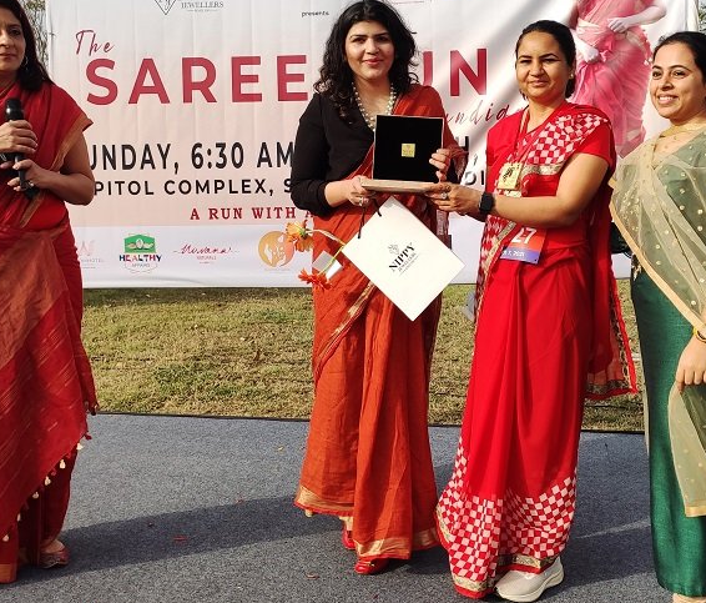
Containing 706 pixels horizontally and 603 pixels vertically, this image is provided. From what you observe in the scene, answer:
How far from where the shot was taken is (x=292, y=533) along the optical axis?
3065mm

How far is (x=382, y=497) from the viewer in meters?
2.77

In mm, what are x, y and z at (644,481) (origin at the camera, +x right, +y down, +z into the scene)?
(1095, 675, 3589)

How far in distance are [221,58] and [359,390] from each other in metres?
3.20

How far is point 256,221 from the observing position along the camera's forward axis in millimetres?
5564

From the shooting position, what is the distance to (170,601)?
2.56m

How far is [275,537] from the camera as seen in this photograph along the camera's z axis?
119 inches

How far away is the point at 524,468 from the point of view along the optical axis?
2535 mm

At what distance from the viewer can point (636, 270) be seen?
2.30m

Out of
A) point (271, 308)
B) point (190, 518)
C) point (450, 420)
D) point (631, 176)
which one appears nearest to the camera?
point (631, 176)

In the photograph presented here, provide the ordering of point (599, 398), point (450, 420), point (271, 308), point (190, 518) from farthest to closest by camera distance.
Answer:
point (271, 308) → point (450, 420) → point (190, 518) → point (599, 398)

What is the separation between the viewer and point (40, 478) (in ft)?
8.86

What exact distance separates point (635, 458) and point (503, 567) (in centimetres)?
141

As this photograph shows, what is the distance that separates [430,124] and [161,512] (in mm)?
1667

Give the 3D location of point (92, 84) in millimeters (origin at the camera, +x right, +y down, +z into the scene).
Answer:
(-1491, -1244, 5454)

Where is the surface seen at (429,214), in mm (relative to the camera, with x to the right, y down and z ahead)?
(223, -254, 2777)

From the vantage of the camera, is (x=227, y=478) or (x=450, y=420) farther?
(x=450, y=420)

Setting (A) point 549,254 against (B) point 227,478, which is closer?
(A) point 549,254

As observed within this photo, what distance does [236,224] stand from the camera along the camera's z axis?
5570mm

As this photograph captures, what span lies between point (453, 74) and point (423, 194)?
3.02 meters

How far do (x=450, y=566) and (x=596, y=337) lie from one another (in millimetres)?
745

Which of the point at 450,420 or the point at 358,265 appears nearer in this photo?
the point at 358,265

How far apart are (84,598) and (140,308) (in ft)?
19.8
